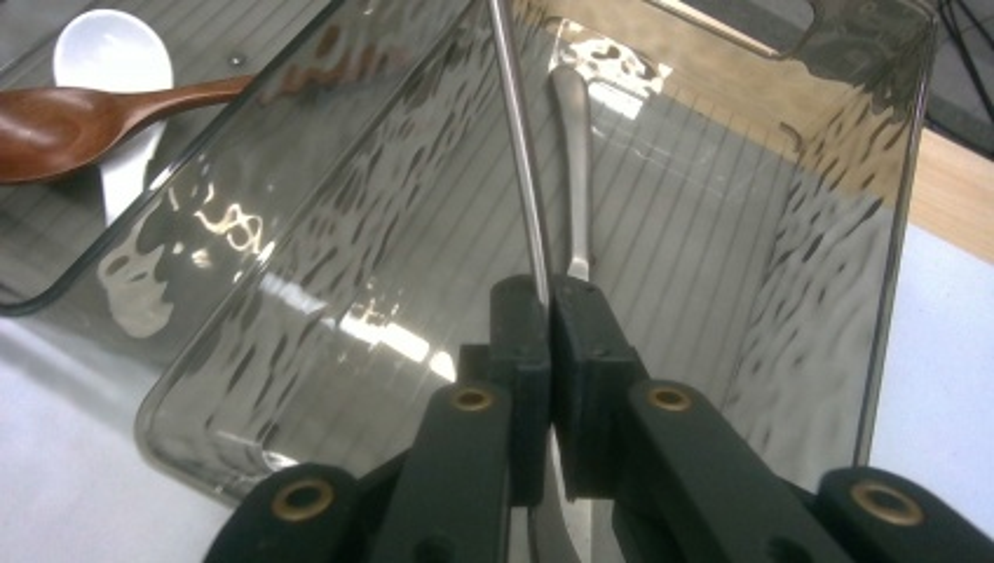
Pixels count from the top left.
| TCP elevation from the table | 9.0 centimeters |
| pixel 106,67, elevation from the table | 2.1 centimeters |
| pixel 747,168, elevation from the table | 0.0 centimeters |
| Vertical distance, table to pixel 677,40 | 1.5 centimeters |
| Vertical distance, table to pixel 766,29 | 4.0 centimeters |
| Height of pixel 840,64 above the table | 4.1 centimeters |
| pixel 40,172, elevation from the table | 2.7 centimeters |
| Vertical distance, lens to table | 19.5 centimeters |
